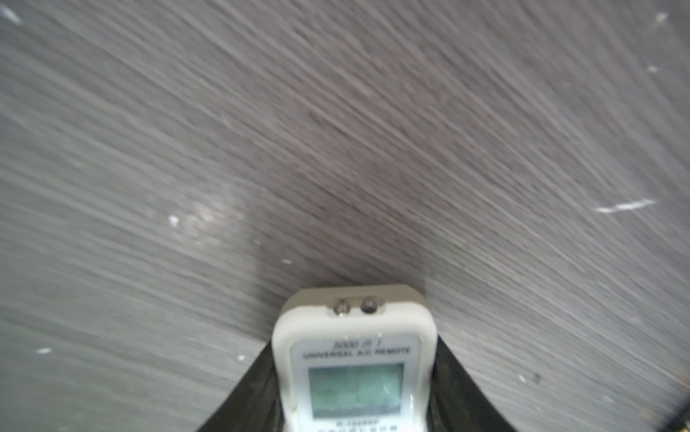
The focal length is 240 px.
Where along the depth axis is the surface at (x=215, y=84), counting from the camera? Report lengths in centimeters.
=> 6.5 centimeters.
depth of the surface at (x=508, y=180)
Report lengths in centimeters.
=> 8.3 centimeters.
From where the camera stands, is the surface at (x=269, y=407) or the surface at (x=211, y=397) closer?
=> The surface at (x=269, y=407).
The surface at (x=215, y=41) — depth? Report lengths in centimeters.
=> 6.2 centimeters.
